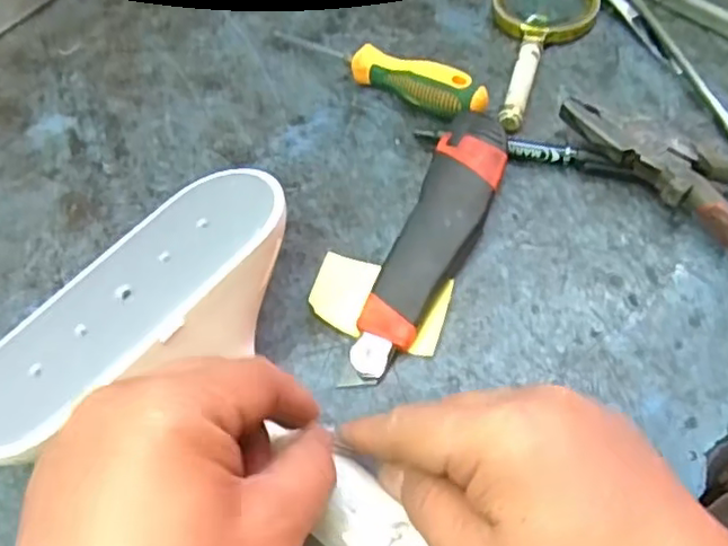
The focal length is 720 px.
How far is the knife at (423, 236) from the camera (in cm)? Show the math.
Opposite edges: (490, 115), (367, 384)
Actual span across the view ~ 15.2 cm
Span in the image = sqrt((490 - 367)**2 + (384 - 115)**2) = 296 px
Depth = focal length * actual span / span in the image = 720 * 15.2 / 296 = 37.0 cm
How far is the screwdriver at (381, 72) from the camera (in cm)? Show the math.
Opposite edges: (274, 34), (488, 106)
Actual span across the view ~ 13.9 cm
Span in the image = sqrt((488 - 274)**2 + (106 - 34)**2) = 226 px
Depth = focal length * actual span / span in the image = 720 * 13.9 / 226 = 44.3 cm
